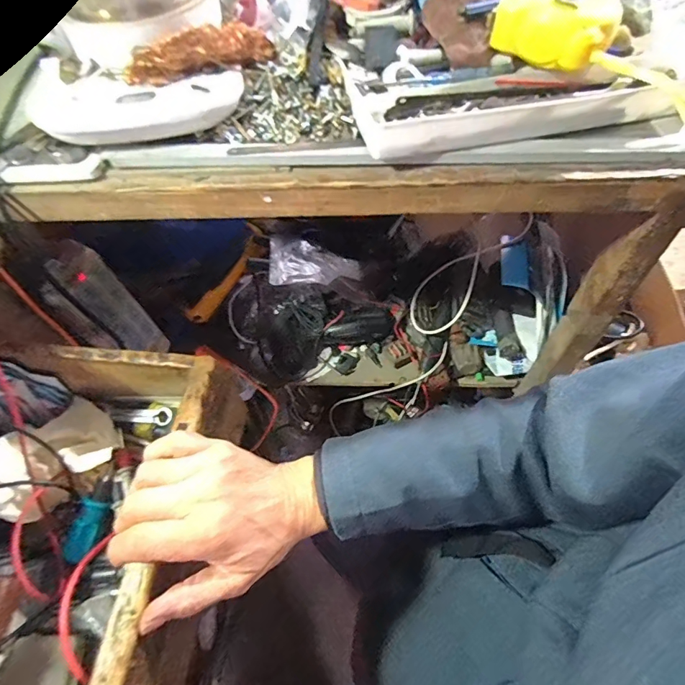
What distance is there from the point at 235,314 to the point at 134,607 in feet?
1.650

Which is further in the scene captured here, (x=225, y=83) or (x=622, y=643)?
(x=225, y=83)

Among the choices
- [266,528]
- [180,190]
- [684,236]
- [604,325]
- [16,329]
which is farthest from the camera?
[684,236]

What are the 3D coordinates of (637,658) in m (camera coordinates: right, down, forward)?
(0.121, 0.130, 0.180)

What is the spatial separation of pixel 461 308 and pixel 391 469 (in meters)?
0.357

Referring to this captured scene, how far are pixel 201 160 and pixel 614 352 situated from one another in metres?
0.805

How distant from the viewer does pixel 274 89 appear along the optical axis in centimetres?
37.0

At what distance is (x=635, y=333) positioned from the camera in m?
0.829

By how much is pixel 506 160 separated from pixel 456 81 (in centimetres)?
7.4

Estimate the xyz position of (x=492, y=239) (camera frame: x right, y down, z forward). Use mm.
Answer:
(217, -148, 634)

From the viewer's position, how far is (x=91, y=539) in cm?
36.8

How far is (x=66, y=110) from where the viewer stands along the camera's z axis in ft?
1.117

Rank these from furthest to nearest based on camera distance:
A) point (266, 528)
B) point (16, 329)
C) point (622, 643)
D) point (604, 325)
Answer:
point (604, 325)
point (16, 329)
point (266, 528)
point (622, 643)

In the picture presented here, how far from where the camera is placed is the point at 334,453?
36.0 centimetres

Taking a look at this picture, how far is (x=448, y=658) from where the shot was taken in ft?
1.270

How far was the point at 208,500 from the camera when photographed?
0.297 m

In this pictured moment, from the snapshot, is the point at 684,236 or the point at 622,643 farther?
the point at 684,236

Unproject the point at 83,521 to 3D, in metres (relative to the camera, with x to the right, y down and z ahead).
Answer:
(-0.219, 0.151, 0.371)

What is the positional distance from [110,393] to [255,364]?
286mm

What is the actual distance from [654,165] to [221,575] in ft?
1.421

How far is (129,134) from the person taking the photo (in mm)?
339

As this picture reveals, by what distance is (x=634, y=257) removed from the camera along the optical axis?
396 mm

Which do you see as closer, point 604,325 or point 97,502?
point 97,502
